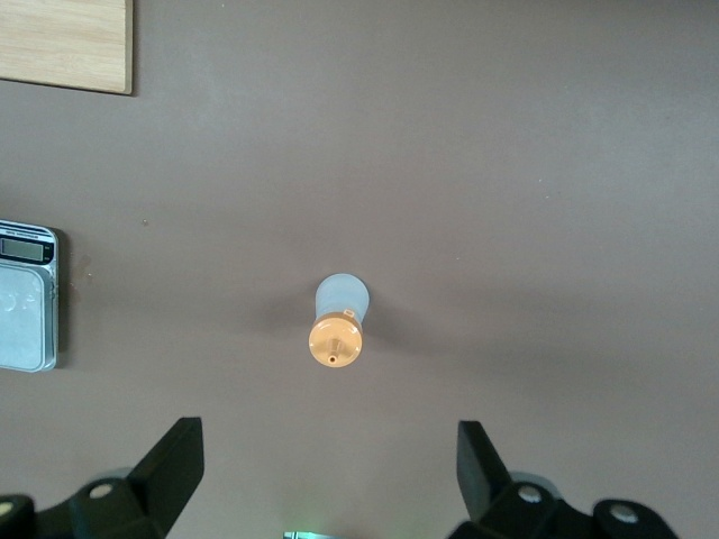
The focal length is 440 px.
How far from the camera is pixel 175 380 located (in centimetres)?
62.0

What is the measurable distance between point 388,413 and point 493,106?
1.423 feet

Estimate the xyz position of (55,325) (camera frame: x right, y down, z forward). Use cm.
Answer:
(-41.7, 7.3, 58.5)

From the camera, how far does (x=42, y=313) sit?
566 mm

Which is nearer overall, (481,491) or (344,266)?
(481,491)

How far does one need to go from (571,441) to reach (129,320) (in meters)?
0.651

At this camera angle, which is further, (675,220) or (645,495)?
(645,495)

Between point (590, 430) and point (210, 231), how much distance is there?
0.599 metres

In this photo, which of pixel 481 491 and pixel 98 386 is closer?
pixel 481 491

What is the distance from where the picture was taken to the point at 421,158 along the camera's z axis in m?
0.541

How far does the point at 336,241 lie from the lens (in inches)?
22.36

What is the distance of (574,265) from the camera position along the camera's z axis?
56.6 centimetres

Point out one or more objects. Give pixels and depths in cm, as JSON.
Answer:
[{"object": "sauce bottle", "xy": [337, 320], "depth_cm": 42.7}]

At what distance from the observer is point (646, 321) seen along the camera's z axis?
580 millimetres

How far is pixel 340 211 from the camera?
55.9 cm

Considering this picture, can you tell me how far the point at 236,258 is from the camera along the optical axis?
578 millimetres

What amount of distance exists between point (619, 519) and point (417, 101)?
1.657ft

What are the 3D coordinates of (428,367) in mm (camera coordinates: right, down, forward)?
(92, 134, 604)
